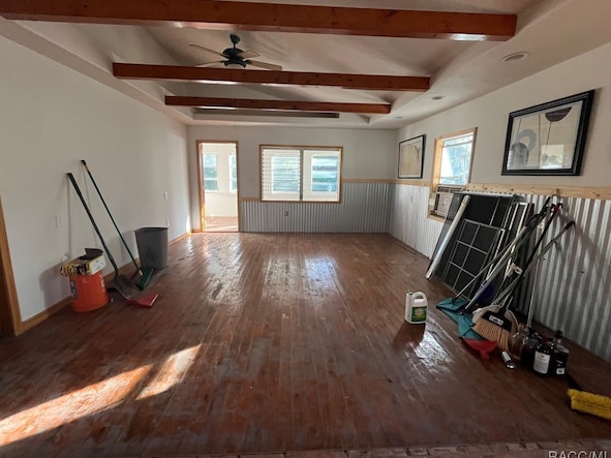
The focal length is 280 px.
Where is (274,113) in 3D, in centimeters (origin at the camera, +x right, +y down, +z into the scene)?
(-67, -249, 596)

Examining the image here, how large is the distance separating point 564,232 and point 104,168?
16.5 ft

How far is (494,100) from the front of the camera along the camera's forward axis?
339 centimetres

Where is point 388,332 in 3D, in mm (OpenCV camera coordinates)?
(758, 946, 2611)

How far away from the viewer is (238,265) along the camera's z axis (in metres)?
4.41

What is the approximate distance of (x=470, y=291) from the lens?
10.5 feet

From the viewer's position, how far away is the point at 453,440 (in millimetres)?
1549

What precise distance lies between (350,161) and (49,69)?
542 centimetres

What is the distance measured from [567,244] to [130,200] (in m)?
5.21

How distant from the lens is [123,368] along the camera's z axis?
2.05 meters

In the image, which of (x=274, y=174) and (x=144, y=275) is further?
(x=274, y=174)

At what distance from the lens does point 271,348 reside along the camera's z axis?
7.58ft

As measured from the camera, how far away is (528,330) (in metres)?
2.20

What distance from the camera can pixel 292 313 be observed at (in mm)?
2901

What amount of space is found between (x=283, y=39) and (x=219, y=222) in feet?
18.6

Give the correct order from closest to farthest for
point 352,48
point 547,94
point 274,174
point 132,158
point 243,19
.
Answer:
point 243,19
point 547,94
point 352,48
point 132,158
point 274,174

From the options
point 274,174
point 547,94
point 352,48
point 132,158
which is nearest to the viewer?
point 547,94

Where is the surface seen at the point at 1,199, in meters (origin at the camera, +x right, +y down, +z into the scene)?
(-2.48, -0.25, 2.26)

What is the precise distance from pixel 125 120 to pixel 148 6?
240cm

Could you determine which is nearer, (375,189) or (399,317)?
(399,317)

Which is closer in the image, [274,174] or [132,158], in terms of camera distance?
[132,158]

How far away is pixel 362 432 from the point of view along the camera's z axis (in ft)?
5.20

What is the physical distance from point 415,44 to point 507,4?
1.04 meters
